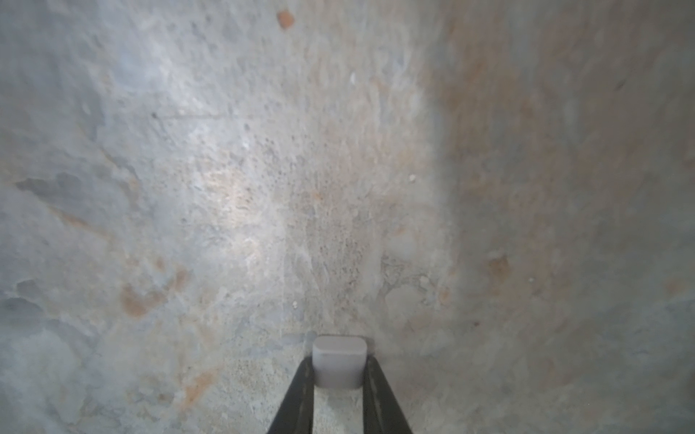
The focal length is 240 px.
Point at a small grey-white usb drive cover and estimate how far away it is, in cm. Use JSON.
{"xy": [339, 353], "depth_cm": 8.7}
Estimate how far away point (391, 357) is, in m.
0.095
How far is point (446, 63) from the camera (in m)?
0.061
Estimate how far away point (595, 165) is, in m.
0.070
